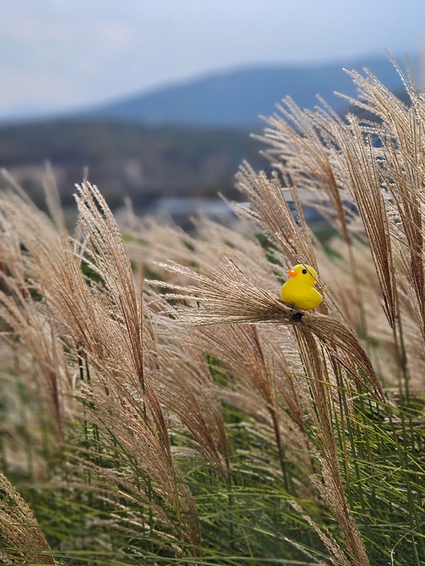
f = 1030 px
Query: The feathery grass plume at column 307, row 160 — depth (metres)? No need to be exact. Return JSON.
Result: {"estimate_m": 1.36}
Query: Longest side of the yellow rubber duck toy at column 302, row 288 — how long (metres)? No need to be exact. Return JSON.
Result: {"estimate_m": 0.05}
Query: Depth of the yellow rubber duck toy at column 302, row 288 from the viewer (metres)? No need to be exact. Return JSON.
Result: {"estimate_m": 1.03}
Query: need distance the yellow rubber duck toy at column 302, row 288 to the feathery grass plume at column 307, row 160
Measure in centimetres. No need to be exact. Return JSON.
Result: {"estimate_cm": 37}
